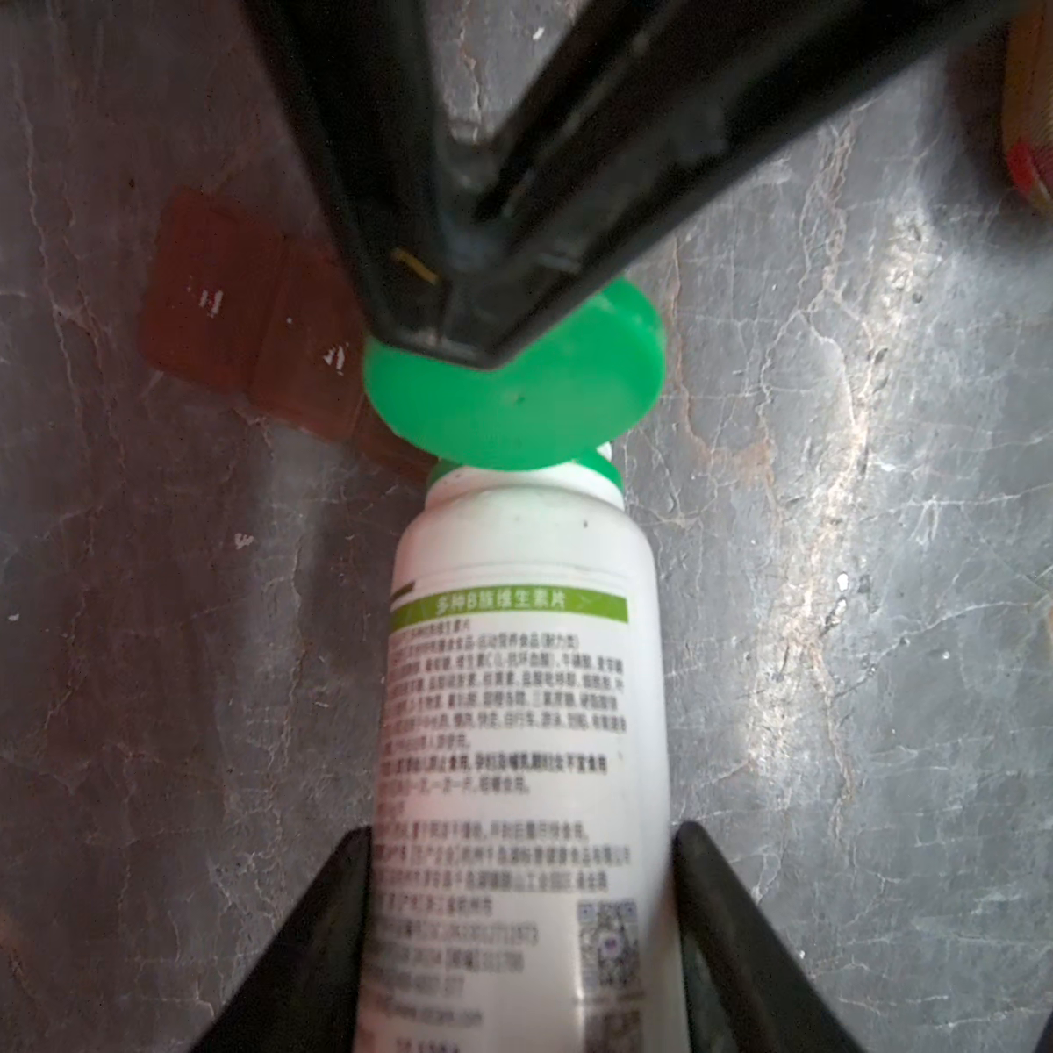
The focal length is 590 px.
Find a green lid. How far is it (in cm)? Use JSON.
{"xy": [518, 419], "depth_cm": 8.9}
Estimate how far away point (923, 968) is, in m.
0.178
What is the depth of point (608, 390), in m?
0.085
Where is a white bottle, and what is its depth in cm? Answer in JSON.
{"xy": [523, 927], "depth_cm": 7.1}
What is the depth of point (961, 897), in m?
0.173
